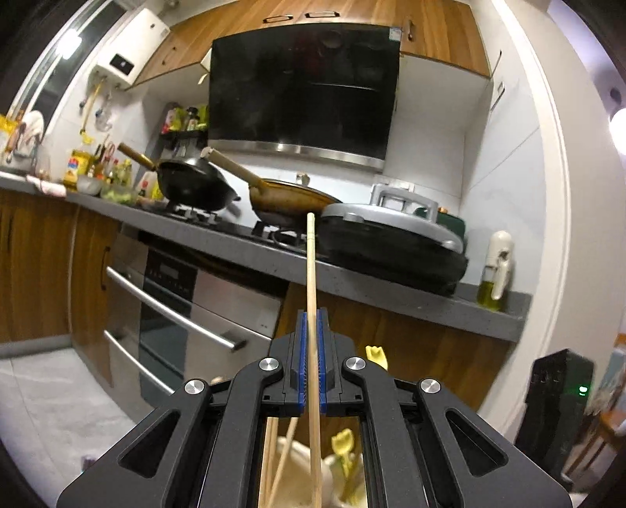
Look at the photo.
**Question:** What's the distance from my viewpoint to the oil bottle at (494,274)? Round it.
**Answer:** Roughly 35 centimeters

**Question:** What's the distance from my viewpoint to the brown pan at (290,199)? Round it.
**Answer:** Roughly 62 centimeters

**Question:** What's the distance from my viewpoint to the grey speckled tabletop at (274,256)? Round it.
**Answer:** Roughly 40 centimeters

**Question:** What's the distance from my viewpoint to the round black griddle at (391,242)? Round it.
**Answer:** Roughly 33 centimeters

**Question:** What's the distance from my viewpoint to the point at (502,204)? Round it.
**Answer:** Roughly 47 centimeters

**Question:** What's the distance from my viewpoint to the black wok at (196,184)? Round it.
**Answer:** Roughly 78 centimeters

